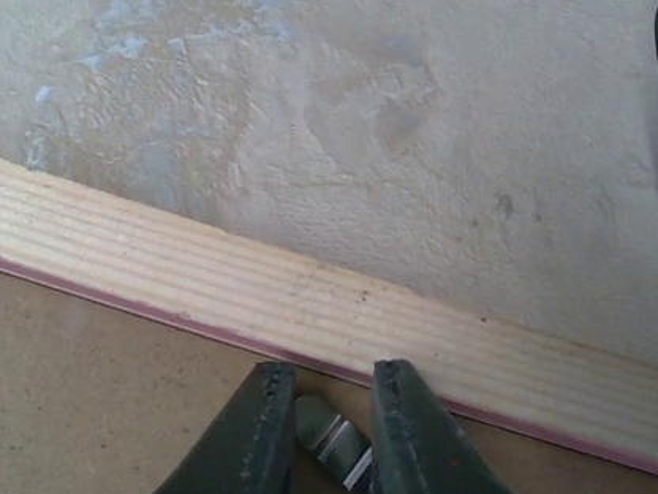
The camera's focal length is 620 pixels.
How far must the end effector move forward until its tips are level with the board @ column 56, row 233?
Still 2.2 centimeters.

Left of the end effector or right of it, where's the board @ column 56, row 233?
Left, I think.

